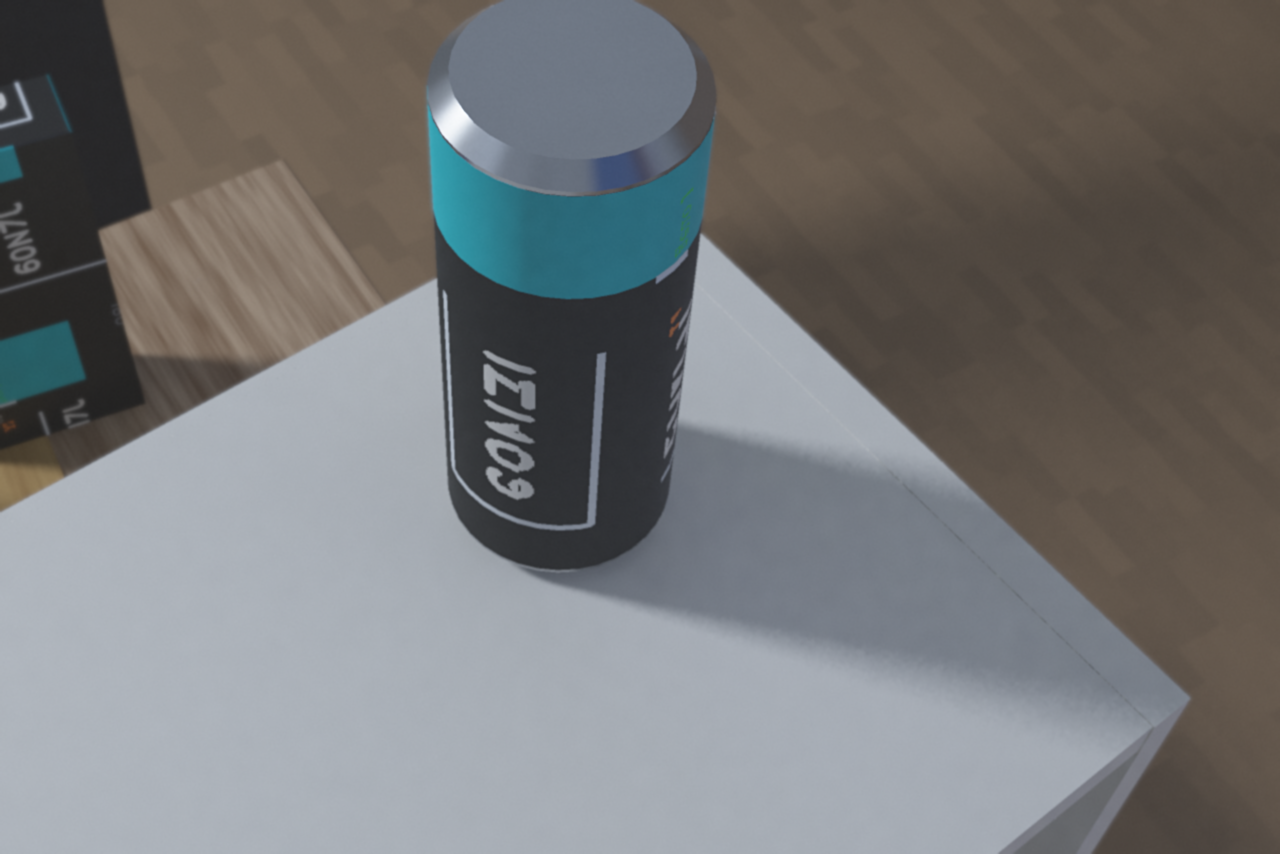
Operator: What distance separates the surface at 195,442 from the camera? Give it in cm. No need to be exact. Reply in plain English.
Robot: 44 centimetres, roughly.
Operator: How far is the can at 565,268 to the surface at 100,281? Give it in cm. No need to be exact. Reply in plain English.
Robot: Around 56 centimetres.
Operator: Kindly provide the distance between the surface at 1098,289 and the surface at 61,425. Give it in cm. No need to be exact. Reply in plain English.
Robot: The distance is about 119 centimetres.
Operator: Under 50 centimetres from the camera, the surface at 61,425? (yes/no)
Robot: No
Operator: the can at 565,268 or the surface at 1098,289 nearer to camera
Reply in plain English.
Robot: That's the can at 565,268.
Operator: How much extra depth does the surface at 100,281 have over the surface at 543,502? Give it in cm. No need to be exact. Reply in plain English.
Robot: 44 centimetres.
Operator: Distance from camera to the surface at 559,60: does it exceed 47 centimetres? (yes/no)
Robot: No
